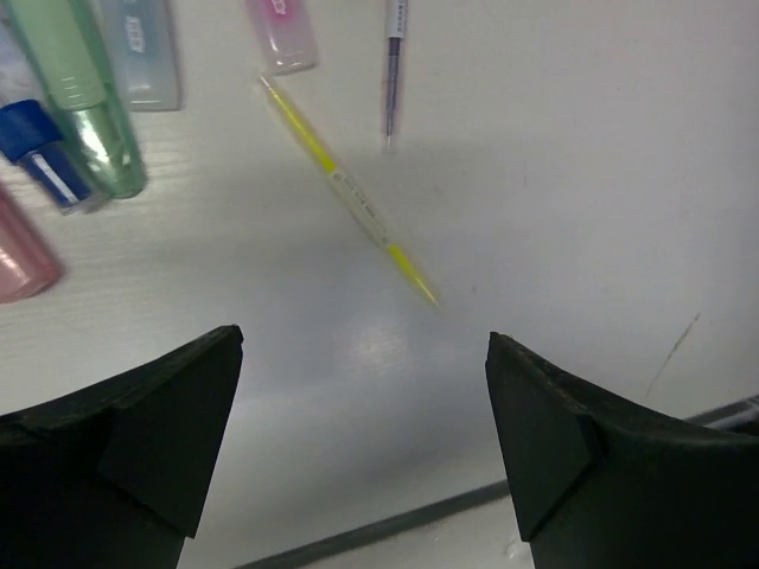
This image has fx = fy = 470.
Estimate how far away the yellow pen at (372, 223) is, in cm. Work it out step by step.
True span: about 14.7 cm
Endpoints: (262, 76), (434, 306)
Span in the image = sqrt((434 - 262)^2 + (306 - 76)^2) = 287 px
Distance from the camera = focal length * true span / span in the image = 470 * 14.7 / 287 = 24.1 cm
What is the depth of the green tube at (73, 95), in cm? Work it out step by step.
True span: about 2.6 cm
Endpoints: (49, 105), (113, 79)
Span in the image = sqrt((113 - 49)^2 + (105 - 79)^2) = 69 px
Distance from the camera = focal length * true span / span in the image = 470 * 2.6 / 69 = 17.7 cm
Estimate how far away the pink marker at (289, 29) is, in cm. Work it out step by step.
True span: about 2.4 cm
Endpoints: (258, 40), (309, 23)
Span in the image = sqrt((309 - 258)^2 + (40 - 23)^2) = 54 px
Distance from the camera = focal length * true span / span in the image = 470 * 2.4 / 54 = 20.9 cm
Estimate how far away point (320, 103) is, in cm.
22.4
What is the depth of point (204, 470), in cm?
12.2
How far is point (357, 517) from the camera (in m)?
0.280
